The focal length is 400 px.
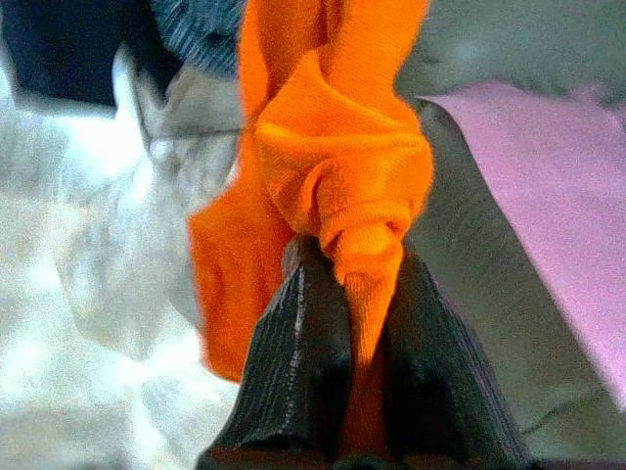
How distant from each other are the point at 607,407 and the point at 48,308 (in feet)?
3.044

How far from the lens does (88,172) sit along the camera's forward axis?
1046 millimetres

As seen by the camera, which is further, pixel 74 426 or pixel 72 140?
pixel 72 140

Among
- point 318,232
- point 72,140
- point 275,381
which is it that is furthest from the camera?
point 72,140

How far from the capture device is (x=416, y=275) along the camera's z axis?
6.9 cm

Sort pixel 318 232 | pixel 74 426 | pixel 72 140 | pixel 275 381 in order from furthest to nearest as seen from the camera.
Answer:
1. pixel 72 140
2. pixel 74 426
3. pixel 318 232
4. pixel 275 381

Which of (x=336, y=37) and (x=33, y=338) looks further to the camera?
(x=33, y=338)

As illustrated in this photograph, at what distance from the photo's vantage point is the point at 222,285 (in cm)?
12.5

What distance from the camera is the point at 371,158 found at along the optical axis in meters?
0.075

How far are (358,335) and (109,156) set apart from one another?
1.205m

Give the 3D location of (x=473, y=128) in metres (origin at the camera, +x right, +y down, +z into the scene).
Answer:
(0.258, -0.161, 0.630)

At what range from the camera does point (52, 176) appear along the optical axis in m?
1.023

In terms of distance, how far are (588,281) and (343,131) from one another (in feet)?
1.802

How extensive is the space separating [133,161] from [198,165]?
0.579ft

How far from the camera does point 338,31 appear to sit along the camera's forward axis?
0.082 m

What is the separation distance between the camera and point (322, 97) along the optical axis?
0.080 metres

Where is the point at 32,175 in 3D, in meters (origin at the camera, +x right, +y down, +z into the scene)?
(-0.722, -0.139, 1.018)

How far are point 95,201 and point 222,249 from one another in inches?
39.50

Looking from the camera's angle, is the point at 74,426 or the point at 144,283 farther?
the point at 144,283

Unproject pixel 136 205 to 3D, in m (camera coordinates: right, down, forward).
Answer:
(-0.442, -0.061, 0.990)

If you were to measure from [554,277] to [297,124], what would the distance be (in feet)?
1.701

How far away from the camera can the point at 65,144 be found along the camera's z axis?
1.115m

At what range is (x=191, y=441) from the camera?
2.257 ft
